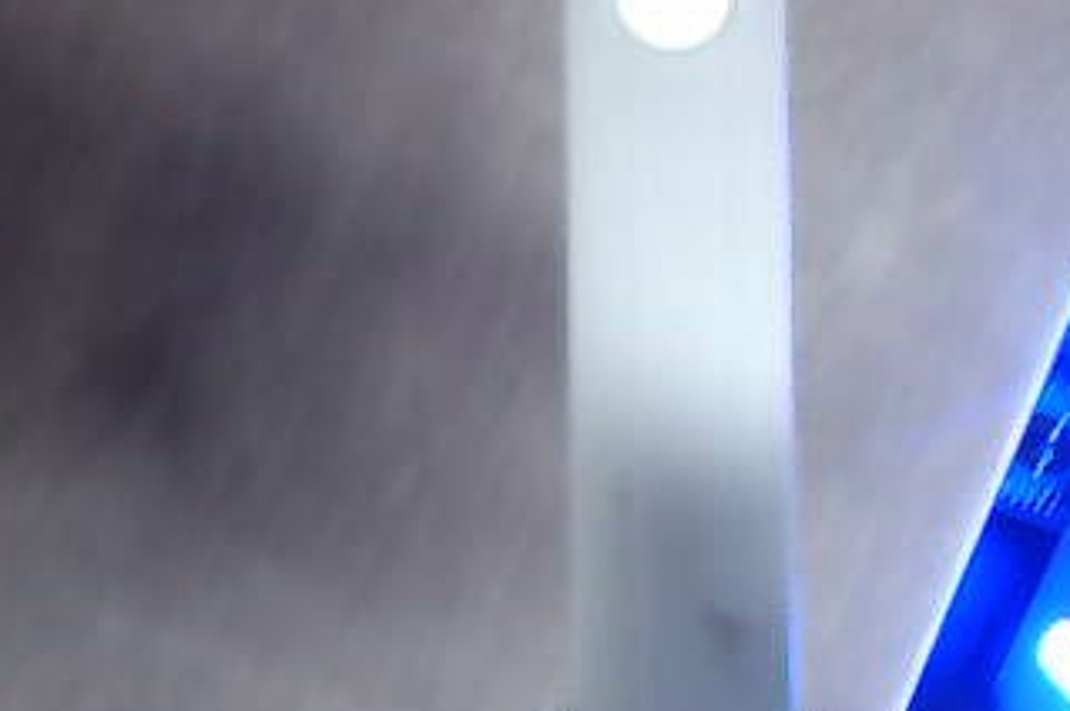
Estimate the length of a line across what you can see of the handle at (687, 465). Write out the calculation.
Real size ≈ 1.7 cm
Endpoints: (571, 466), (793, 465)
Size in the image = sqrt((793 - 571)^2 + (466 - 465)^2) = 222 px
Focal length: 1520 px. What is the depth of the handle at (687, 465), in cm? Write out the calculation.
Distance from the camera = focal length * real size / size in the image = 1520 * 1.7 / 222 = 11.6 cm
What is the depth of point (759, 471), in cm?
11.4
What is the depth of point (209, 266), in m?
0.241
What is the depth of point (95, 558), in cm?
24.3
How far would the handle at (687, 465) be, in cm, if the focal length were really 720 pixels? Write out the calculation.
Distance from the camera = focal length * real size / size in the image = 720 * 1.7 / 222 = 5.5 cm
